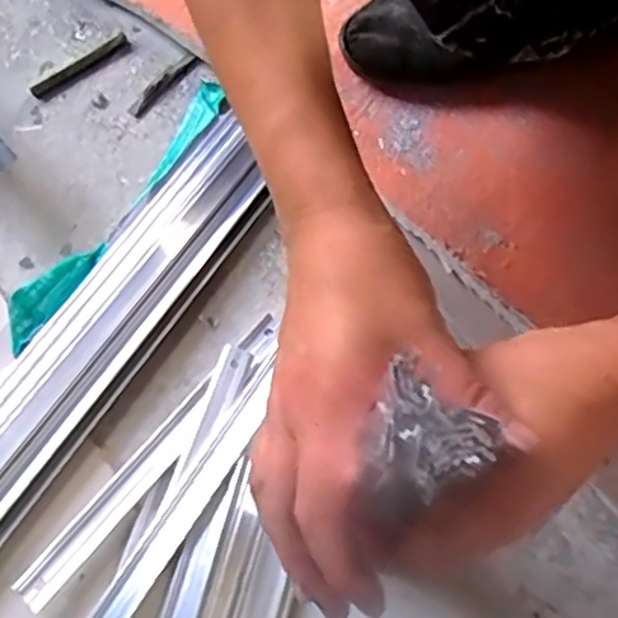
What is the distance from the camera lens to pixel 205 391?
0.463 m

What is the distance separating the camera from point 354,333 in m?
0.293

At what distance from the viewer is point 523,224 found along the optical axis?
19.66 inches

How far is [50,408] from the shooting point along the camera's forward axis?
0.450 m

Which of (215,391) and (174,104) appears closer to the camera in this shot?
(215,391)

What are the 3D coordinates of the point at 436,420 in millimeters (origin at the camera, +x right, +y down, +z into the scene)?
(41, 34, 247)

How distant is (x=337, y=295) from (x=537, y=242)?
0.244 meters

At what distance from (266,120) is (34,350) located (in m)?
0.225

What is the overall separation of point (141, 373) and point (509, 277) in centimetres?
23.9

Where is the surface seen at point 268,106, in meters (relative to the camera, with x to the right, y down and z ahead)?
(-0.017, -0.089, 0.319)

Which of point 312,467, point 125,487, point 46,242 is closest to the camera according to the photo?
point 312,467

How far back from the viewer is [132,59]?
550 millimetres

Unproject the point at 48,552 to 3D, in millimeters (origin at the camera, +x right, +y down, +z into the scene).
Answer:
(-141, 130, 424)

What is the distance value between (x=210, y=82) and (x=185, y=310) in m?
0.182

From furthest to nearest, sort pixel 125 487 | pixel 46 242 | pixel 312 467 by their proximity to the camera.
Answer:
pixel 46 242, pixel 125 487, pixel 312 467

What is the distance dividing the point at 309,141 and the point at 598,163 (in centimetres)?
28.8

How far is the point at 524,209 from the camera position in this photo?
0.504 meters

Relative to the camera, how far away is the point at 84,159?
524 millimetres

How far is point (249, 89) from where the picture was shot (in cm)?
33.0

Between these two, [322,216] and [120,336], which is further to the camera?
[120,336]

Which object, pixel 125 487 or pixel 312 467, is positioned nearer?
pixel 312 467

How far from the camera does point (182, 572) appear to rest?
42.1 centimetres

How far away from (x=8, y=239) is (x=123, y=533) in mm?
210
